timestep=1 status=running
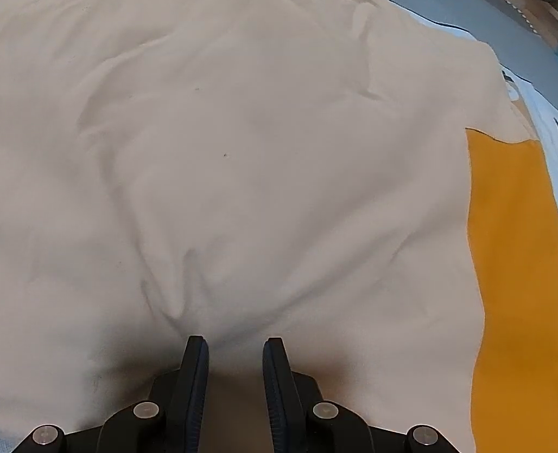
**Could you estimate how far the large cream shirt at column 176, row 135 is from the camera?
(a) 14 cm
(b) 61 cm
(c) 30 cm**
a

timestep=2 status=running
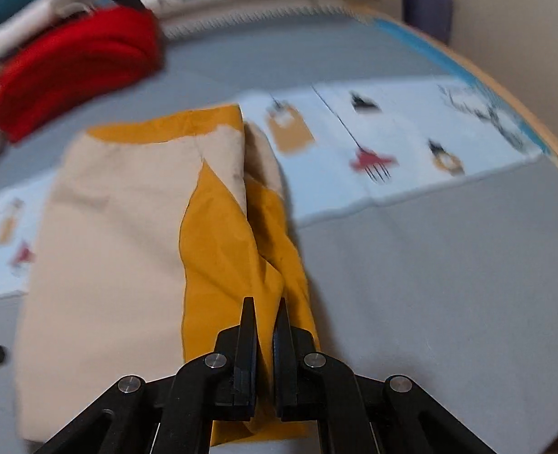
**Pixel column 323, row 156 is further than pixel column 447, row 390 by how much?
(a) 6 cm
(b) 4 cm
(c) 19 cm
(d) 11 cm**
c

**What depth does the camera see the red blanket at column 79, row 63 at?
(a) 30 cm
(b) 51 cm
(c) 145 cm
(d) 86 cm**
b

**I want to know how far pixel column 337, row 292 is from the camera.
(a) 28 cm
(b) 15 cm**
a

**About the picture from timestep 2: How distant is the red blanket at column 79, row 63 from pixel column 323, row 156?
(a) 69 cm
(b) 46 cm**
a

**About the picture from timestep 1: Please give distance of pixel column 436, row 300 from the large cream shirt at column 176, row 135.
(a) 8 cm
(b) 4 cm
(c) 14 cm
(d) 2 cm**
c

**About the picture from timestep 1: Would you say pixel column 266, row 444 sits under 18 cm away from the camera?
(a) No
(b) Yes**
b

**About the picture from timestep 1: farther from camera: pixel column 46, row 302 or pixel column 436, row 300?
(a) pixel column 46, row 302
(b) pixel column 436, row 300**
b

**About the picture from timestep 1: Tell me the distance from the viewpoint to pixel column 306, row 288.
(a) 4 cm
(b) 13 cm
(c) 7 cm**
b

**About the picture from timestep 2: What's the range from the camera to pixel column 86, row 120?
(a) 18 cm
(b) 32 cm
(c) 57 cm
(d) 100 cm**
c

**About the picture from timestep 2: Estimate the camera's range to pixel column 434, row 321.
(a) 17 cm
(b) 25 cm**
b

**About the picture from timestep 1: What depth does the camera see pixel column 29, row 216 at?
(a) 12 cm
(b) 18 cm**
a

